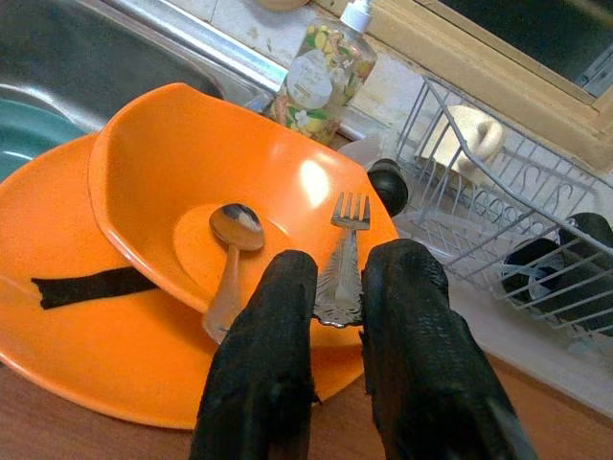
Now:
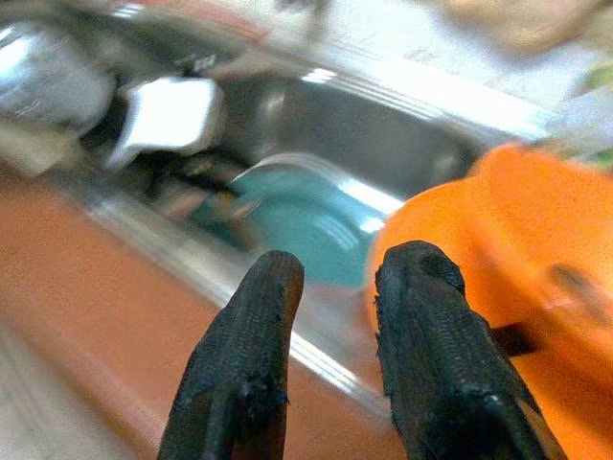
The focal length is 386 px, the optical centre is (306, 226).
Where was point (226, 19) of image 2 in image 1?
out of view
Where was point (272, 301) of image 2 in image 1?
on the gripper
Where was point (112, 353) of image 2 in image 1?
out of view
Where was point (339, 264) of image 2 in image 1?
hidden
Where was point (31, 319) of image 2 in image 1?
out of view
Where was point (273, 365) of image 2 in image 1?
on the gripper
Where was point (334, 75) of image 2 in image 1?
out of view
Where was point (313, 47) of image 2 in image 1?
out of view
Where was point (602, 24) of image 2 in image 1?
out of view
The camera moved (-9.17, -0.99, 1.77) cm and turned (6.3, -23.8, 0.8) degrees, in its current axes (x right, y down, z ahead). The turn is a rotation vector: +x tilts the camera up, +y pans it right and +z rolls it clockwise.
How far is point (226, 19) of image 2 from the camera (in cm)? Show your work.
Same point in image 1: out of view, so can't triangulate
Estimated depth ≈ 67.7 cm
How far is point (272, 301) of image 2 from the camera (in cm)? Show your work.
Same point in image 1: it moves with the camera, so can't triangulate
Estimated depth ≈ 7.7 cm
